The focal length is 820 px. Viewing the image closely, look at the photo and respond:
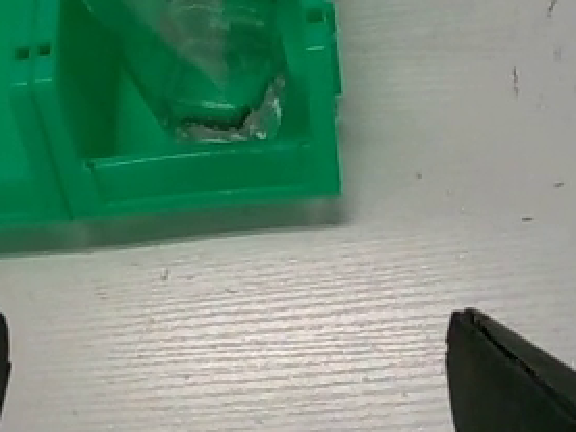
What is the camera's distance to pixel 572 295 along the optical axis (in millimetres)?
350

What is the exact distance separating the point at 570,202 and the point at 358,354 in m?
0.12

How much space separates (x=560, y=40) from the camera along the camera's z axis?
15.48 inches

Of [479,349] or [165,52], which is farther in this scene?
[165,52]

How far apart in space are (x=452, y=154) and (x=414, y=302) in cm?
7.3

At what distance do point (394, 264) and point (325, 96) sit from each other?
0.277 feet

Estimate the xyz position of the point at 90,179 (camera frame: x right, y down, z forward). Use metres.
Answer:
(-0.086, -0.016, 0.351)

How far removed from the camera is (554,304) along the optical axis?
1.148 feet

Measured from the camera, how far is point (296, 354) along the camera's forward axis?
357 millimetres

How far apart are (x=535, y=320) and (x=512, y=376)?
0.812 feet

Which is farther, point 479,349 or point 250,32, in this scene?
point 250,32

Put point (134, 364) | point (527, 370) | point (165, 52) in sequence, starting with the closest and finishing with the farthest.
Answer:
point (527, 370), point (165, 52), point (134, 364)

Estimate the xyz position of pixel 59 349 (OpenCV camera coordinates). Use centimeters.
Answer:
(-10.6, 6.2, 37.0)

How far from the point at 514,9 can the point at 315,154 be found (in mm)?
138

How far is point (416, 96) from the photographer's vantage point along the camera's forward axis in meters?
0.39

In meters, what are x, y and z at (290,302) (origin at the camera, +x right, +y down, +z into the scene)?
(0.001, 0.039, 0.365)

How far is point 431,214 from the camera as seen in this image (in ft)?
1.22

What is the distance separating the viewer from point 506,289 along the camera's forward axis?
35.5 cm

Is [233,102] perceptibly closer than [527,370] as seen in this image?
No

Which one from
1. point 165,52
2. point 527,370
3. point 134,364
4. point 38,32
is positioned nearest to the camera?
point 527,370

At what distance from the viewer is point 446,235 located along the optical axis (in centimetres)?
36.7

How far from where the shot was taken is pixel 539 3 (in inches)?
15.79

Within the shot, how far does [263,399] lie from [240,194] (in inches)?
3.53
